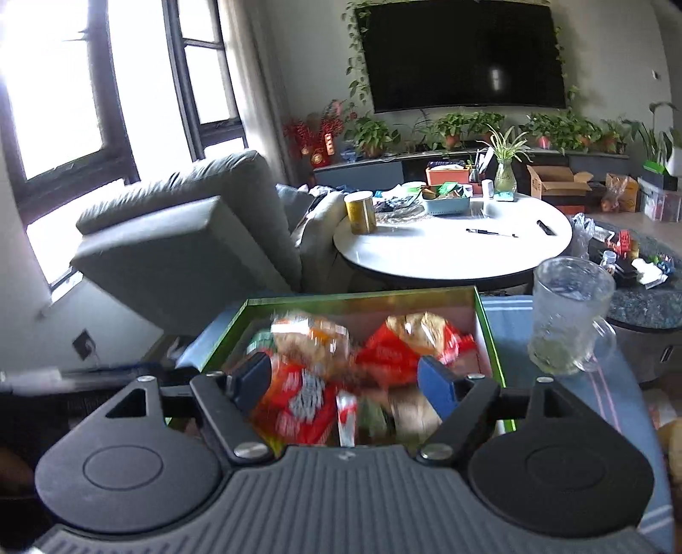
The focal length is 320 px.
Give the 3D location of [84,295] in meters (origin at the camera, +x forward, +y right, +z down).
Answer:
(0.877, -0.955, 0.046)

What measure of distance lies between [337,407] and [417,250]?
0.606m

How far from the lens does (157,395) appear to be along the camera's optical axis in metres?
0.073

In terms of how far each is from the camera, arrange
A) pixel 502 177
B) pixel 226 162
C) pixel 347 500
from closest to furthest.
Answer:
pixel 347 500, pixel 226 162, pixel 502 177

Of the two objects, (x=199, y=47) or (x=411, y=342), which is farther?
(x=199, y=47)

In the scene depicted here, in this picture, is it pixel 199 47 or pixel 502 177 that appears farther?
pixel 199 47

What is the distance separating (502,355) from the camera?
0.307 metres

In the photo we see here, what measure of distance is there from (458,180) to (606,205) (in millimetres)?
1618

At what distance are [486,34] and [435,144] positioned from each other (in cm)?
103.3

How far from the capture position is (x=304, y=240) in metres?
0.835

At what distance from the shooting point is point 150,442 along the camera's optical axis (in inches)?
2.03

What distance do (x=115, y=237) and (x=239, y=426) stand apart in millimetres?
684

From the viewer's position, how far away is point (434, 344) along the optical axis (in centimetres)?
27.9

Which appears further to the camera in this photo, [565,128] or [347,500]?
[565,128]

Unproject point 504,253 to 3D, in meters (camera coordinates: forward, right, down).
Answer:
(0.684, 0.379, -0.072)

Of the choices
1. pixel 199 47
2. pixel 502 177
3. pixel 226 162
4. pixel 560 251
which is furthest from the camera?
pixel 199 47

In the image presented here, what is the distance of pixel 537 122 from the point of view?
184.5 cm

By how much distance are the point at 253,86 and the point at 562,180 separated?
2.335 meters

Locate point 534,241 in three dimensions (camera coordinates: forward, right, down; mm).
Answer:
(705, 488, -107)

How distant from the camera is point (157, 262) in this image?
1.861 feet

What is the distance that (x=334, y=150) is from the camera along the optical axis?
226.9 cm

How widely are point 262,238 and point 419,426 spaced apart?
53.1 centimetres

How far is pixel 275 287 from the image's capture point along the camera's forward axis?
0.693 metres
